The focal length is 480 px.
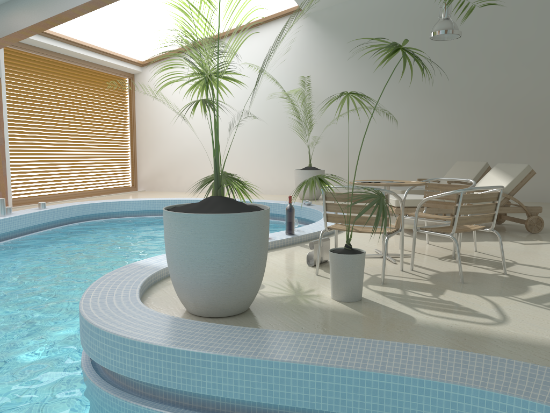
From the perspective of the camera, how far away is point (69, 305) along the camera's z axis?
12.8 ft

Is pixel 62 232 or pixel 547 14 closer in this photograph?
pixel 62 232

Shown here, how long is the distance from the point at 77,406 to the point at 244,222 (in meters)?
1.25

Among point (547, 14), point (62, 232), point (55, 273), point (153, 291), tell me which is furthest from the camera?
point (547, 14)

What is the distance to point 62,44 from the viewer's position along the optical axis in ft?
31.1

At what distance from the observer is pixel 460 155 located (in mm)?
10246

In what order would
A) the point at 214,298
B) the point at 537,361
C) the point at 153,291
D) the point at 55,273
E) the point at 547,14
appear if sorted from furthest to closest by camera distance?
1. the point at 547,14
2. the point at 55,273
3. the point at 153,291
4. the point at 214,298
5. the point at 537,361

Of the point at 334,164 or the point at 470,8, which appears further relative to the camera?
the point at 334,164

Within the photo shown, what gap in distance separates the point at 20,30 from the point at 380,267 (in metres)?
6.52

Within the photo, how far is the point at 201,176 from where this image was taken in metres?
12.0

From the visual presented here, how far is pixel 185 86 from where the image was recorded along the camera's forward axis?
1192 cm

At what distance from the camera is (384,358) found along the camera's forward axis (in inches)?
83.0

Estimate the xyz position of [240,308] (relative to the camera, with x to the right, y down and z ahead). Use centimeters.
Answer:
(-21, 62, 288)

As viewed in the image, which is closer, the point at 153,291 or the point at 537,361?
the point at 537,361

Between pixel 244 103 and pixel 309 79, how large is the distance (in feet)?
5.47

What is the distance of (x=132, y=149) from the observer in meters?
12.4

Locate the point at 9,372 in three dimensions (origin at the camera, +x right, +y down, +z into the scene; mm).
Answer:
(-1506, 940, 2701)

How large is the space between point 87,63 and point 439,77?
303 inches

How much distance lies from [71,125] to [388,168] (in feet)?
23.3

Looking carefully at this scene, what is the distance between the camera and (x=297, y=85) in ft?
36.4

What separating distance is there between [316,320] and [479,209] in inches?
72.1

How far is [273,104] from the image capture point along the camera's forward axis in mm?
11314

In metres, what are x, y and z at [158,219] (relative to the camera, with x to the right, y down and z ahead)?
(-2.19, 0.25, 8.98)
